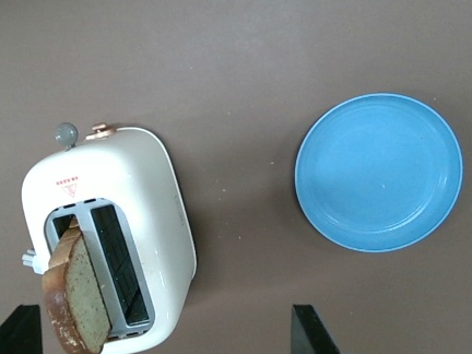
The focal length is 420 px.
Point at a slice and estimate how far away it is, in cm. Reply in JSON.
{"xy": [75, 306], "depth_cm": 37.2}
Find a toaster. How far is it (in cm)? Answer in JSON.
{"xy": [111, 181], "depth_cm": 41.0}
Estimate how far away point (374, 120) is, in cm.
52.1
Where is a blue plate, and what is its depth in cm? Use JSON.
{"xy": [379, 165], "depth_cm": 53.1}
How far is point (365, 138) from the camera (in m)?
0.526
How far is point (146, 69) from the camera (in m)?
0.548
